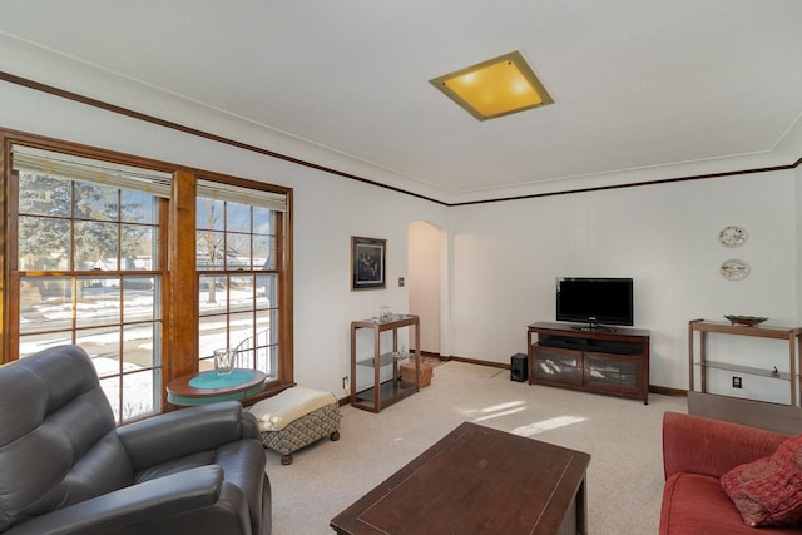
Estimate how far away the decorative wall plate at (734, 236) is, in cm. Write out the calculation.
Edges: (718, 236), (748, 236)
Physical span: about 31.6 cm
Span in the image = 748 - 718 = 30 px
Focal length: about 390 px
Depth = focal length * physical span / span in the image = 390 * 31.6 / 30 = 410.8 cm
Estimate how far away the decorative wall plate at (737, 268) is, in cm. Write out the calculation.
Edges: (719, 269), (750, 269)
Physical span: about 32.2 cm
Span in the image = 750 - 719 = 31 px
Depth = focal length * physical span / span in the image = 390 * 32.2 / 31 = 405.1 cm
